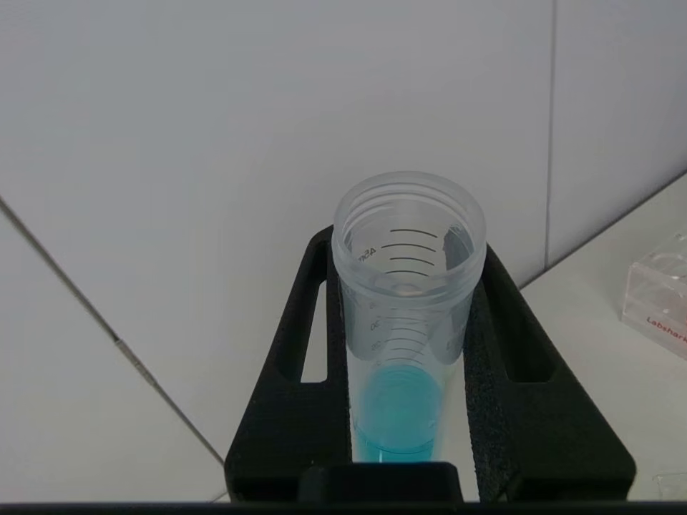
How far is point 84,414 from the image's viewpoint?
0.994 feet

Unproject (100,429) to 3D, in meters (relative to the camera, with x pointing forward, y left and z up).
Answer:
(0.315, 0.163, -0.115)

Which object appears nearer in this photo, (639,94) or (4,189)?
(4,189)

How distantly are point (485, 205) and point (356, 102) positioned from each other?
17.5 centimetres

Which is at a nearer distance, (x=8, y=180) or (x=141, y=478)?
(x=8, y=180)

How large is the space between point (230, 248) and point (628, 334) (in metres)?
0.37

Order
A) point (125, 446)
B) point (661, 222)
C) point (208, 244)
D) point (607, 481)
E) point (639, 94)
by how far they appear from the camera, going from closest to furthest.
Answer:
1. point (607, 481)
2. point (208, 244)
3. point (125, 446)
4. point (639, 94)
5. point (661, 222)

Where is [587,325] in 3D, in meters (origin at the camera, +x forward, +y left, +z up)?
(0.448, -0.243, -0.067)

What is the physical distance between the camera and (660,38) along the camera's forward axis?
0.44 meters

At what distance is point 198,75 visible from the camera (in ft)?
0.81

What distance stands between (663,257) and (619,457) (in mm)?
409

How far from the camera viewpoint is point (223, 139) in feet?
0.88

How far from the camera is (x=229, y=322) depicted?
327mm

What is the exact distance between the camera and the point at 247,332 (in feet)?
1.11

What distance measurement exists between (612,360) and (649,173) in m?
0.27

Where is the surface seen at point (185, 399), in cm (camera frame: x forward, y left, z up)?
(33.9, 11.4, -10.3)

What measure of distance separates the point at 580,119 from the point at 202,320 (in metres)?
0.40

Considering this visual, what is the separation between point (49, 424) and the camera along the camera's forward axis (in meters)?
0.29

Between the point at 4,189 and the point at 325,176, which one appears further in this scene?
the point at 325,176

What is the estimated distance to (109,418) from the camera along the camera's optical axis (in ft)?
1.03

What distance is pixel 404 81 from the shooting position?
0.32 metres

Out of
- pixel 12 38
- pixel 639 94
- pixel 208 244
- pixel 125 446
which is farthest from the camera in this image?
pixel 639 94

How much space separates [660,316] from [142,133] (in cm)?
42.8
